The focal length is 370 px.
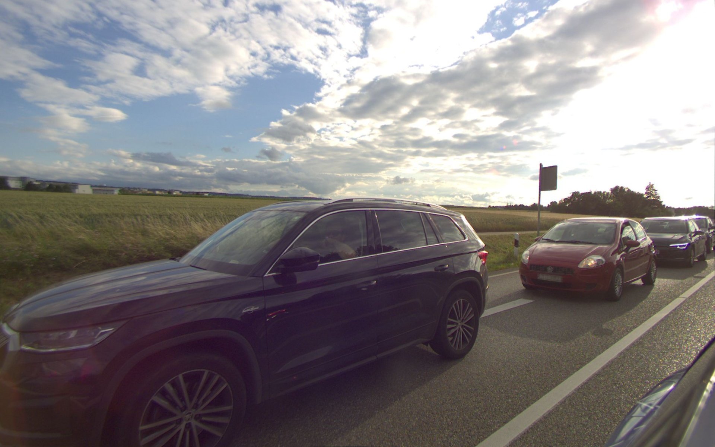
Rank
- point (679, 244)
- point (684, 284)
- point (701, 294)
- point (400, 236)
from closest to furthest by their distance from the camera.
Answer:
point (400, 236) < point (701, 294) < point (684, 284) < point (679, 244)

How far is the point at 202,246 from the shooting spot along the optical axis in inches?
136

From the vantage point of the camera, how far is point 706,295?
22.3 feet

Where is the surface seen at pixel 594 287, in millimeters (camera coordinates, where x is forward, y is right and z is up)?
(6359, 4152, -1132)

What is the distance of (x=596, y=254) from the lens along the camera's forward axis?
6465 millimetres

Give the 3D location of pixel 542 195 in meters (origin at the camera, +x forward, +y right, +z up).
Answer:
(16.08, 8.24, 1.02)

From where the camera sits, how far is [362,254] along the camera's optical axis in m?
3.29

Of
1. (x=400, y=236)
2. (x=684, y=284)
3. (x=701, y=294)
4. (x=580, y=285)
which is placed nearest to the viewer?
(x=400, y=236)

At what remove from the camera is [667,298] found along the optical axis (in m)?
6.56

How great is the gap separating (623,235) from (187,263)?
300 inches

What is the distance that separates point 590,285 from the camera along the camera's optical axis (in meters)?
6.42

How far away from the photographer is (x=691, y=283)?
8.01 meters

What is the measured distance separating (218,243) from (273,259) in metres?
0.75

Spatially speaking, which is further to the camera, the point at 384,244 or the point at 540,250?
the point at 540,250

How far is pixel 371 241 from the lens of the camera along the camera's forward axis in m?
3.27

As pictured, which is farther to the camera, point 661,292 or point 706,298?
point 661,292

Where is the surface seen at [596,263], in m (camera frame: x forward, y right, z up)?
(6.49, 4.28, -0.74)

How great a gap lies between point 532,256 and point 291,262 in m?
5.19

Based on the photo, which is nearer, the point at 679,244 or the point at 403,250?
the point at 403,250

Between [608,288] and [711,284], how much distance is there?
137 inches

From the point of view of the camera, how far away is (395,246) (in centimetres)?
399

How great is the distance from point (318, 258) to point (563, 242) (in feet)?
18.8

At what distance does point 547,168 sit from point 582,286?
11.1 meters
